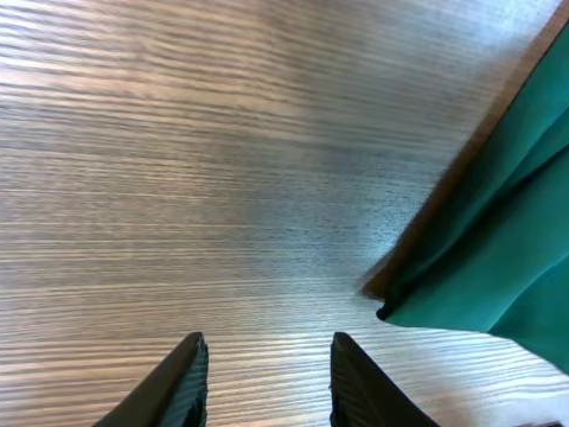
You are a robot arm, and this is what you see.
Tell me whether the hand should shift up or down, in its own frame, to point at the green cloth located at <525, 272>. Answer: In the gripper's own frame, pointing straight at the green cloth located at <525, 272> requires the gripper to move down.
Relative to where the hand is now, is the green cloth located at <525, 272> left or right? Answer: The green cloth located at <525, 272> is positioned to the gripper's right.
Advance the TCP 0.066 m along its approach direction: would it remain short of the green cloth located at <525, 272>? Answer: Yep.
